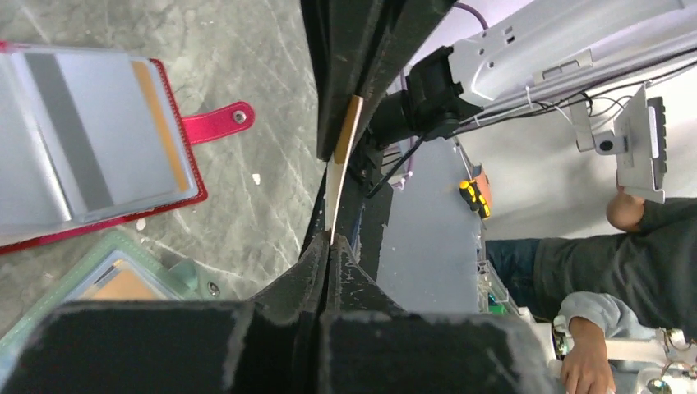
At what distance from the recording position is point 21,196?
0.160 metres

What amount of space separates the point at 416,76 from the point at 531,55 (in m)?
0.125

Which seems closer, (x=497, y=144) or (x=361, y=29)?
(x=361, y=29)

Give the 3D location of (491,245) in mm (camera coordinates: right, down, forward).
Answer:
(448, 146, 1104)

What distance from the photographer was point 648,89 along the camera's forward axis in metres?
0.678

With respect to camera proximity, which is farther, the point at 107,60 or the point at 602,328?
the point at 602,328

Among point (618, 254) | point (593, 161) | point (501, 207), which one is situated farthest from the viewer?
point (501, 207)

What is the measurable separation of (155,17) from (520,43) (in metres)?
0.318

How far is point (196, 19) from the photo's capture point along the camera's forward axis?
292mm

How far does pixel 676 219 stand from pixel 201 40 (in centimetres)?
111.3

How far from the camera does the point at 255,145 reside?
0.314m

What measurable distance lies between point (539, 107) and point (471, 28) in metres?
0.214

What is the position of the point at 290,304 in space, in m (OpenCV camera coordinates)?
(-0.012, 0.023, 0.076)

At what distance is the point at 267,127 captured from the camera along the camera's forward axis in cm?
33.3

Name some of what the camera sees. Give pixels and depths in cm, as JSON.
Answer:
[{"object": "red card holder", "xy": [83, 148], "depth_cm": 18.7}, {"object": "tan-orange credit card", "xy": [341, 163], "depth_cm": 14.4}]

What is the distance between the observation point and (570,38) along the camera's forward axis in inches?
12.42

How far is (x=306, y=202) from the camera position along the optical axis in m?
0.355

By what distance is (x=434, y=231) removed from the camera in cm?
61.8
